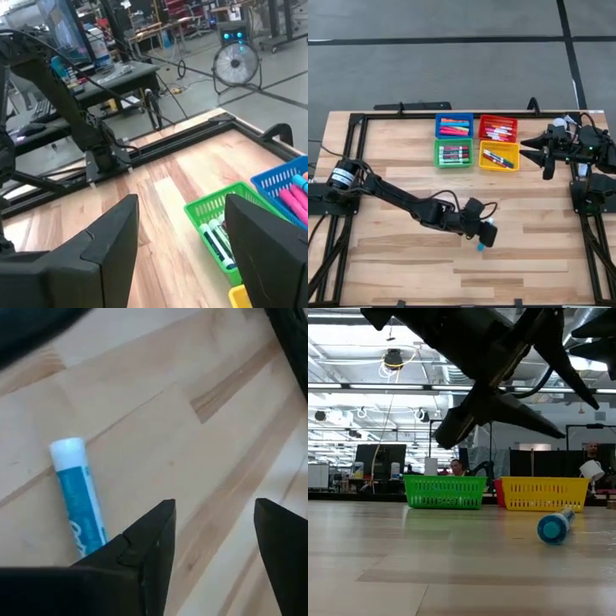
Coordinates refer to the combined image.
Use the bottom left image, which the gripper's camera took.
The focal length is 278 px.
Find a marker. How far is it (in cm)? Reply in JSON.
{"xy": [82, 504], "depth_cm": 15.1}
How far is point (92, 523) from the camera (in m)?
0.15
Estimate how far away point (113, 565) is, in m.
0.06
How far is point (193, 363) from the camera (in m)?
0.26
